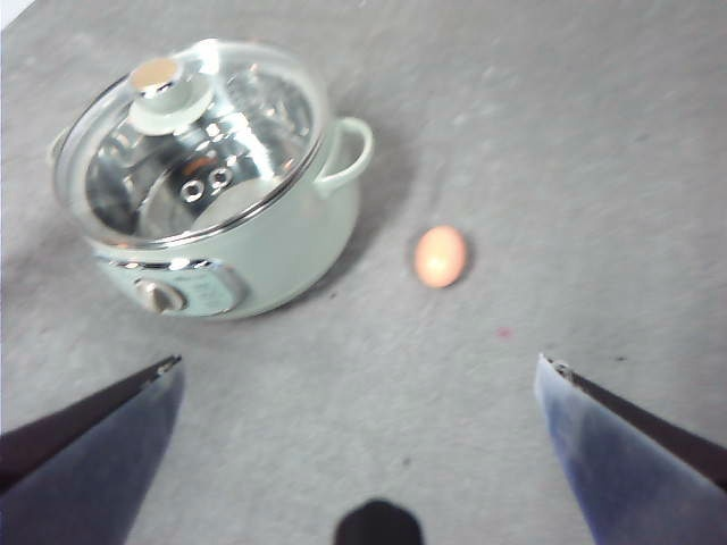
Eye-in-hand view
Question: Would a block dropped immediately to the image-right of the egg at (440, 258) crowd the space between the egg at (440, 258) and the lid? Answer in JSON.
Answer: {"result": "no"}

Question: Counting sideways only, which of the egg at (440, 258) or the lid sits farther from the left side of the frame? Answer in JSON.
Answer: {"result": "the egg"}

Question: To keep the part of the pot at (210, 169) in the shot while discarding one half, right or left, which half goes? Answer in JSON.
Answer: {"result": "right"}

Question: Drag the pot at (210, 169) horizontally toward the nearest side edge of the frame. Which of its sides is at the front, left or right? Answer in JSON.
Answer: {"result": "left"}

